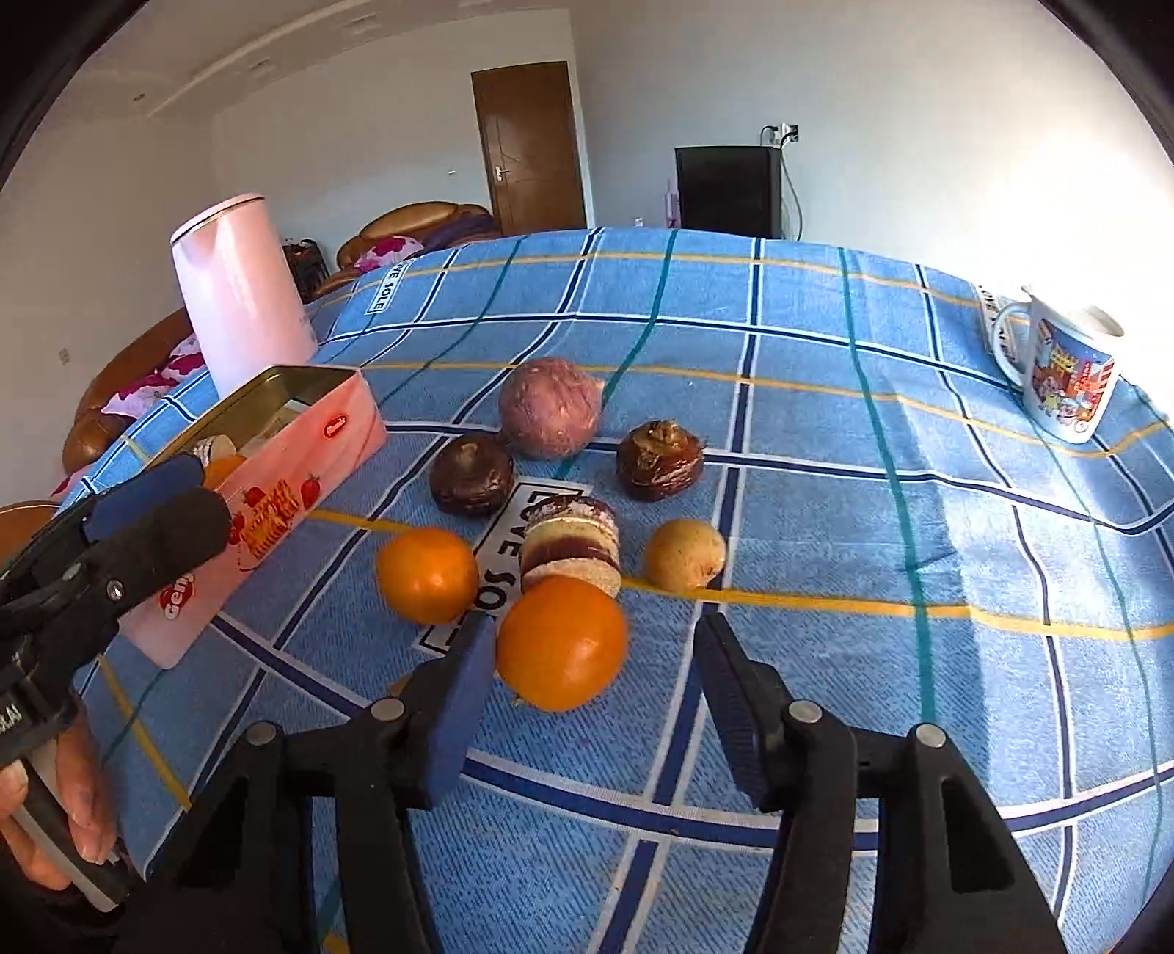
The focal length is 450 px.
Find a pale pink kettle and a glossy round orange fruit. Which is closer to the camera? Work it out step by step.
Pale pink kettle: at (246, 312), depth ≈ 32.5 cm
Glossy round orange fruit: at (564, 637), depth ≈ 11.2 cm
Depths: 11.2 < 32.5
Closer: glossy round orange fruit
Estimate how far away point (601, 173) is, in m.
3.161
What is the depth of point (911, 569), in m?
0.140
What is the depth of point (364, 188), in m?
2.909
